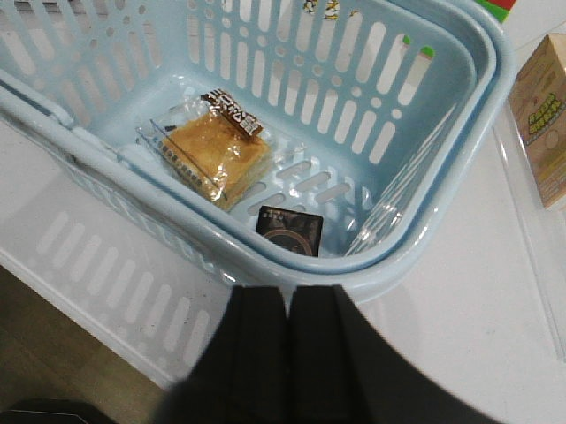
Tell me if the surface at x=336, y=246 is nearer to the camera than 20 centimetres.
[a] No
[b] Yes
a
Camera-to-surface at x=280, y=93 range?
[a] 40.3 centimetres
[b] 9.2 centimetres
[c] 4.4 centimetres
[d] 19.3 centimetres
a
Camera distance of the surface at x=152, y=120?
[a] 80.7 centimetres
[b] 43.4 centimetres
b
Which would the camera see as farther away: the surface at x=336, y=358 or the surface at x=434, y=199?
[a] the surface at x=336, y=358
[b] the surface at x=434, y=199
b
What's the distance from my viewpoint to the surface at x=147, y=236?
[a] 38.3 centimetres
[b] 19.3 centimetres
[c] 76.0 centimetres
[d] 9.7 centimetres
a
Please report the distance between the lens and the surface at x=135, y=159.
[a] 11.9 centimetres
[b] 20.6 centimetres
b
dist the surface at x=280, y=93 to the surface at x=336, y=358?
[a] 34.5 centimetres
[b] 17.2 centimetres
a
